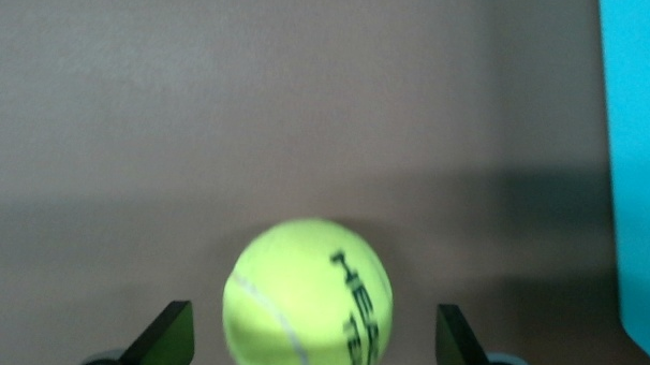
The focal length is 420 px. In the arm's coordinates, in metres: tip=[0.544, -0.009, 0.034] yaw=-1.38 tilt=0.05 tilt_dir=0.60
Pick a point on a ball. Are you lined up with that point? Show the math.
Ball: at (308, 306)
Going straight down, the gripper lands at: (318, 313)
Offset right in the picture: about -0.001 m
Offset up in the picture: about 0.016 m
Picture right, in the arm's axes = (cos(yaw), sin(yaw)) = (cos(-1.38), sin(-1.38)) = (0.190, -0.982)
Picture up, in the arm's axes = (-sin(yaw), cos(yaw)) = (0.982, 0.190)
Move = offset right * picture right + offset up * picture up = -0.001 * (0.190, -0.982) + 0.016 * (0.982, 0.190) = (0.016, 0.004) m
Target = tip + move = (0.544, -0.009) + (0.016, 0.004) = (0.560, -0.005) m
Distance to move = sqrt(0.016^2 + 0.004^2) = 0.016 m
Lined up (within 0.02 m)? 0.016 < 0.02, so yes
